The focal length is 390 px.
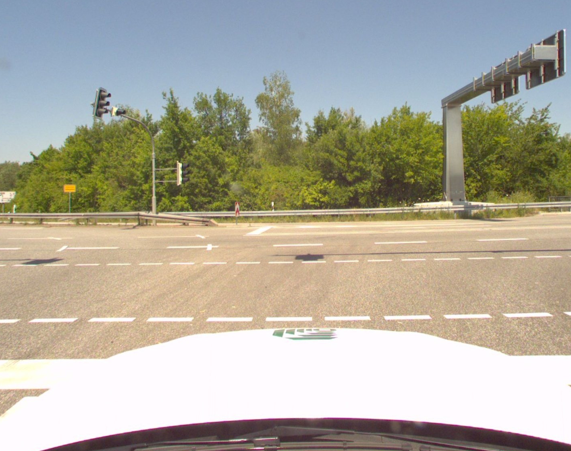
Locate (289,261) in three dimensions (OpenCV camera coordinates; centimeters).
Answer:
(11, 74, 854)

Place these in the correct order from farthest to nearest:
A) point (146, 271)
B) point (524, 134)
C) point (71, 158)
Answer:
1. point (71, 158)
2. point (524, 134)
3. point (146, 271)

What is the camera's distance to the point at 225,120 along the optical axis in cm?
3418

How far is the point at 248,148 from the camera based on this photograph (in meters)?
36.1

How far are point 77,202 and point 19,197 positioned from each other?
20.9 m

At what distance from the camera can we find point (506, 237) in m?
11.7

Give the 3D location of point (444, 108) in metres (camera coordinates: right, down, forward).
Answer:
(11.02, -7.96, 25.77)

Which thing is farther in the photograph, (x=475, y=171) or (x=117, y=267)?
(x=475, y=171)

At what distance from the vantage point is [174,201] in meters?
31.4

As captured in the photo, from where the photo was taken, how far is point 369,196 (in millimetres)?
27901

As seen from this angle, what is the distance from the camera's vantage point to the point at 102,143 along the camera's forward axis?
39.3 meters

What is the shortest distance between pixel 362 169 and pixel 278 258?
1864cm

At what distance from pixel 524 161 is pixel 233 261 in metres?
30.2

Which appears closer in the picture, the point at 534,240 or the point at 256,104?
the point at 534,240

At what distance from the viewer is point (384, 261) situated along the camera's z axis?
26.7ft

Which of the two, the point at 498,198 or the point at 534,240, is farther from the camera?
the point at 498,198

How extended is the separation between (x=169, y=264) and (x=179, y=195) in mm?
22805

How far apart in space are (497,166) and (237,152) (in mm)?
21654

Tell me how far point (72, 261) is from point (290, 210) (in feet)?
56.4

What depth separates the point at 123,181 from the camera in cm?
3653

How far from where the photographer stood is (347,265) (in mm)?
7777

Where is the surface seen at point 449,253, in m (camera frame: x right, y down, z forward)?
(3.75, 0.61, 8.91)

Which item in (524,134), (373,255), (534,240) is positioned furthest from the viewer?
(524,134)
